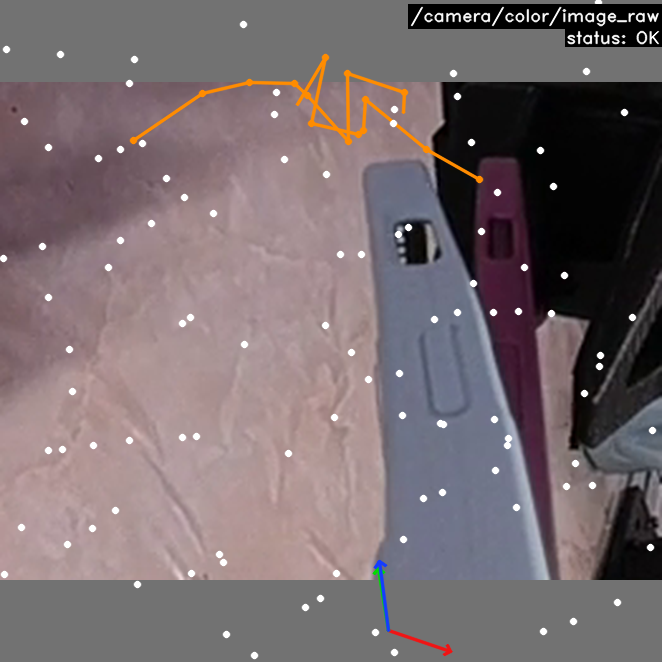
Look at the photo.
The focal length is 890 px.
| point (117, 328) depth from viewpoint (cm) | 25.3 |
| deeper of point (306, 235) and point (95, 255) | point (306, 235) |
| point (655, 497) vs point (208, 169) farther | point (655, 497) |
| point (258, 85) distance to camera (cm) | 35.7 |
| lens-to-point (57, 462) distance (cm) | 22.0 |
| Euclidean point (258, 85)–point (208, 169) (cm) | 6.4 |
